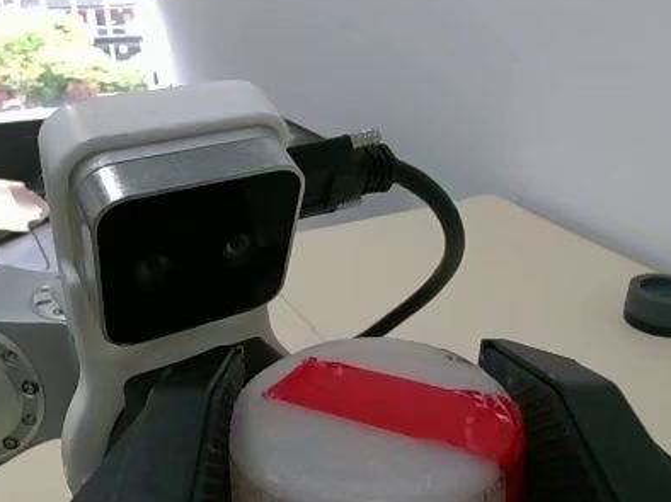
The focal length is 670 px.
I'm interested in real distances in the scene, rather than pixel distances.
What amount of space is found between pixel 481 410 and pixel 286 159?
0.07m

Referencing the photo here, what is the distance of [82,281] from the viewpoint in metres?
0.13

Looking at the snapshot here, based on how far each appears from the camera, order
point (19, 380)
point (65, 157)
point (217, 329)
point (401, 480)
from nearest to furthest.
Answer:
1. point (401, 480)
2. point (65, 157)
3. point (217, 329)
4. point (19, 380)

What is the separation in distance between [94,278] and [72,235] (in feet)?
0.03

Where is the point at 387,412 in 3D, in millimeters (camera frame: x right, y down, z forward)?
(6, 20, 81)

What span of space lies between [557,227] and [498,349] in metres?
0.75

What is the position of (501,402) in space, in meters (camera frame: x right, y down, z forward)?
(0.020, 0.018, 0.081)

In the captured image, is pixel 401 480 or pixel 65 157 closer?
pixel 401 480

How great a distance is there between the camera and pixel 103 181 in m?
0.12

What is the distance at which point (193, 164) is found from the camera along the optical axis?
122 millimetres

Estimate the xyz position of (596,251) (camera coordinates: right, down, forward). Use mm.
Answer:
(286, 1, 753)

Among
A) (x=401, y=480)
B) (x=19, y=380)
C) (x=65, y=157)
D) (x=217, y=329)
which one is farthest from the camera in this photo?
(x=19, y=380)

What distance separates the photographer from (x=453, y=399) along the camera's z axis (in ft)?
0.27

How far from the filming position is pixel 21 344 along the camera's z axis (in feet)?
0.66

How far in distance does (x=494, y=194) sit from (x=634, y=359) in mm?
356

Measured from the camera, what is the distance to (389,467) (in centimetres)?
7.4

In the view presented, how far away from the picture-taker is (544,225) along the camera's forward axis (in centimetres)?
81.3

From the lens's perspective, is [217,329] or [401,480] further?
[217,329]

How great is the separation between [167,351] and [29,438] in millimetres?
104

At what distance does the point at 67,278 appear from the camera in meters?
0.13

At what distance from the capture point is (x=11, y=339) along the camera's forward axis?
200mm

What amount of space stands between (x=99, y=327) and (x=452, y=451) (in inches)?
3.31

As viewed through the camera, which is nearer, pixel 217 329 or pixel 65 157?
pixel 65 157
